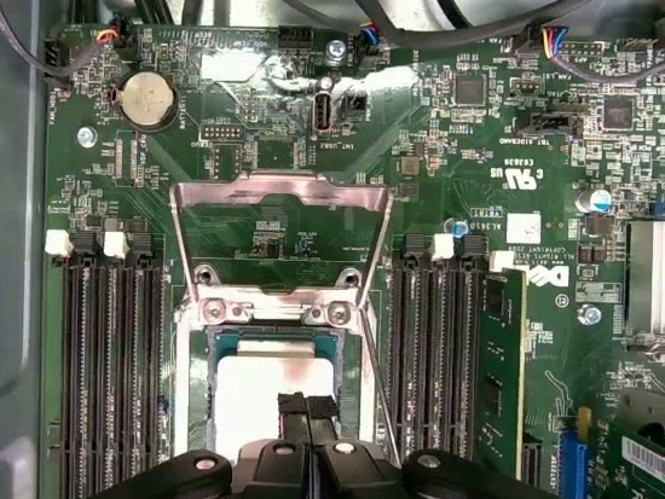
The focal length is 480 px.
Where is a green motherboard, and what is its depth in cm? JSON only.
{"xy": [462, 189], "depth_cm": 18.3}
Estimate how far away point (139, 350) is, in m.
0.181
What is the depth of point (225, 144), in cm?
18.3
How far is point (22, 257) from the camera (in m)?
0.173
